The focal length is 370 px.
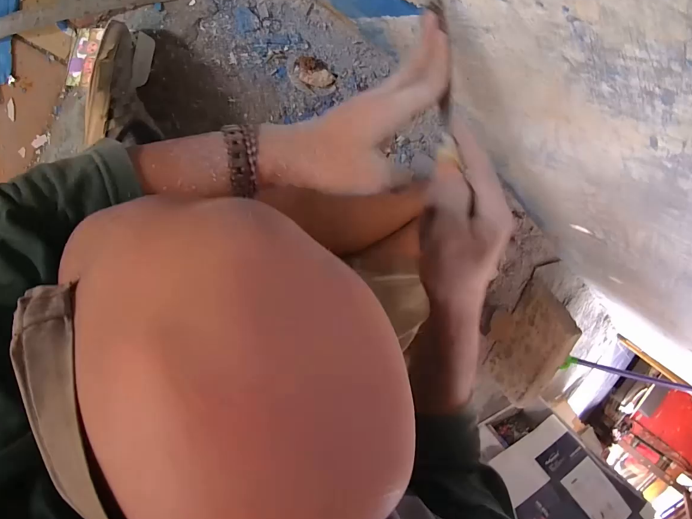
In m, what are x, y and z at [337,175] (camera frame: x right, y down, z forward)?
(-0.006, -0.053, 0.228)

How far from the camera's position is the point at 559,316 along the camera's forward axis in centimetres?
83.6

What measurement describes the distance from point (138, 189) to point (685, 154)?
37.6cm

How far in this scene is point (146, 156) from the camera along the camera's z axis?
19.8cm

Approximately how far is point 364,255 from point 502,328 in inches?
27.81

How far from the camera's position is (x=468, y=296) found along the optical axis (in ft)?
0.794

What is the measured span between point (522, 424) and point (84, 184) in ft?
5.421

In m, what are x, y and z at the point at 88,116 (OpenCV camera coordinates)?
(-0.244, -0.125, 0.264)

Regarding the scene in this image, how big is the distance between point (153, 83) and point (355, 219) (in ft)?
0.929

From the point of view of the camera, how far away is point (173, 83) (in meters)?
0.353

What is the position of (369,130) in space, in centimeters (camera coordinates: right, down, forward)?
(1.5, -8.4, 23.1)

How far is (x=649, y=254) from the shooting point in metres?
0.407

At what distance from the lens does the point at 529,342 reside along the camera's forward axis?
889 mm

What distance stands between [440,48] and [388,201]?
0.196 meters

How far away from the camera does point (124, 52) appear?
0.898 feet

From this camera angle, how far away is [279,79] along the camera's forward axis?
1.314ft

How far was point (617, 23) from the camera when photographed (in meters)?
0.130
